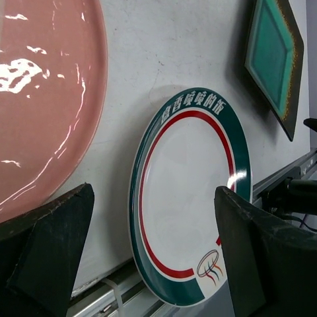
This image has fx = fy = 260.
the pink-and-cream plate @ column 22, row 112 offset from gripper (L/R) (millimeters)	70 left
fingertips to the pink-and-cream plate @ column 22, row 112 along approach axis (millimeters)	26
